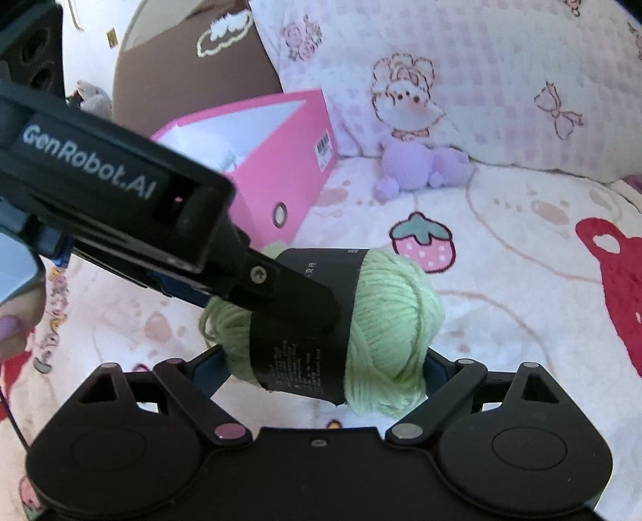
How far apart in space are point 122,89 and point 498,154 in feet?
2.94

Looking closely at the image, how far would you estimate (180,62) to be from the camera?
0.48 meters

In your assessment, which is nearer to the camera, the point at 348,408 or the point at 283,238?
the point at 348,408

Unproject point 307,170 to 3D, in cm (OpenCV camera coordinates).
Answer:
(-1.2, -12.1, 32.0)

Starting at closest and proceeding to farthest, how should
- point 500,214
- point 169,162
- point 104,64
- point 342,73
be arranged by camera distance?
point 169,162, point 500,214, point 342,73, point 104,64

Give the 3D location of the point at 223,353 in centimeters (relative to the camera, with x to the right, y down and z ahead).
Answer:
(-4.0, 3.2, 11.9)

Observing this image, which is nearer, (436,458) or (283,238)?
(436,458)

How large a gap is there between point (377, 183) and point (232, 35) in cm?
42.6

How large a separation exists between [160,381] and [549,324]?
0.25 m

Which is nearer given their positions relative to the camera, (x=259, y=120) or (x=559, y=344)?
(x=559, y=344)

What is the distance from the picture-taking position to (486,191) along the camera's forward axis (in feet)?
0.96

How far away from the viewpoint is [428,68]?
0.30 meters

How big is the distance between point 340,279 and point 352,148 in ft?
1.10

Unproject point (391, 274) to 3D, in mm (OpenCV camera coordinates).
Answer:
(28, -1, 112)

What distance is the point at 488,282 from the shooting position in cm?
22.5

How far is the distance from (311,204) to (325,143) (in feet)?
0.28

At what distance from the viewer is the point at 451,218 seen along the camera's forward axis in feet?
0.93

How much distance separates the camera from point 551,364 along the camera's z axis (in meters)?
0.16

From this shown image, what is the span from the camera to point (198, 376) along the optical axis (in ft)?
0.31

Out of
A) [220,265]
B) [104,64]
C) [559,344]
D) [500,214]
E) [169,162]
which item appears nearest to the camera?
[169,162]

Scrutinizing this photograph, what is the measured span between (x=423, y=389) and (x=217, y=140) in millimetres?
478

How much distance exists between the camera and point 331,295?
0.328 ft

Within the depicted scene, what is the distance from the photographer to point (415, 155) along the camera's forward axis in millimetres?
309
